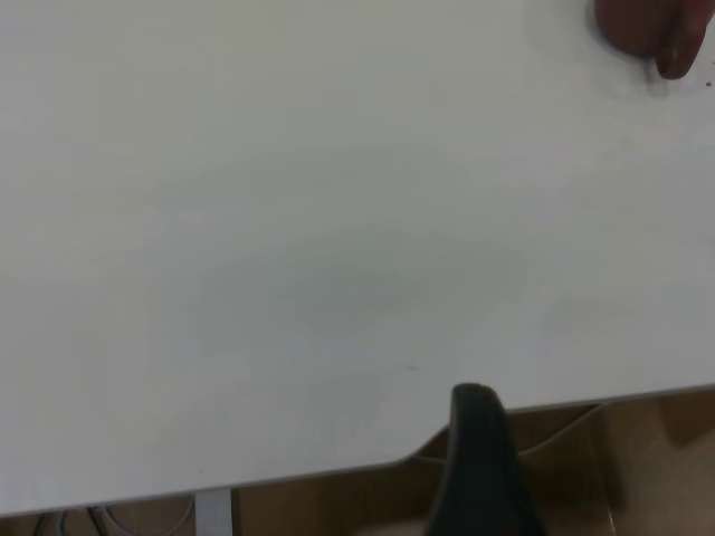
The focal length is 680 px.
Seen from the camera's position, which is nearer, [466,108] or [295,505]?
[466,108]

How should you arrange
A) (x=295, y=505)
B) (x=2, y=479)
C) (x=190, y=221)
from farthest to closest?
1. (x=295, y=505)
2. (x=190, y=221)
3. (x=2, y=479)

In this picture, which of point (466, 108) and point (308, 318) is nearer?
point (308, 318)

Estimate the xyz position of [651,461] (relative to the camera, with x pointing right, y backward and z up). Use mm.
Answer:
(499, -1204, -324)

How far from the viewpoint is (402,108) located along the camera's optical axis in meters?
0.523

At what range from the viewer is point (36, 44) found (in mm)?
550

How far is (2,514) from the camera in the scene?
0.421 meters

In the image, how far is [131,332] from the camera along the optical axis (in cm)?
46.0

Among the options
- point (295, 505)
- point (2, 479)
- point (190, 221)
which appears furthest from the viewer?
point (295, 505)

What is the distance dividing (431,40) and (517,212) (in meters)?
0.163

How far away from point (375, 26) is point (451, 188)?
0.157 metres

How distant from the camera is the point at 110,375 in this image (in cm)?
44.9

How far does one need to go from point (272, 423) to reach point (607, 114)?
334 millimetres

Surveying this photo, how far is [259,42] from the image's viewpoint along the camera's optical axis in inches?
21.55

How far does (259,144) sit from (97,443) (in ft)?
0.776

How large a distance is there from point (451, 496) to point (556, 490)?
119.3 centimetres

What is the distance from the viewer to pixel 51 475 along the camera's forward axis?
42.6 centimetres

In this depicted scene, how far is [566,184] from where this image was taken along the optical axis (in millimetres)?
496

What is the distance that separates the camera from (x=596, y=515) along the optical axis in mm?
1175

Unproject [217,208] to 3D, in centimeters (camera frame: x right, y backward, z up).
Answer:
(-10.6, -49.3, 4.9)

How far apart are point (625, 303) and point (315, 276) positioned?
0.688ft

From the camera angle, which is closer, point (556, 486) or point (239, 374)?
point (239, 374)

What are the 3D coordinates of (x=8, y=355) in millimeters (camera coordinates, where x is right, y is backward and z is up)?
(-235, -455, -52)
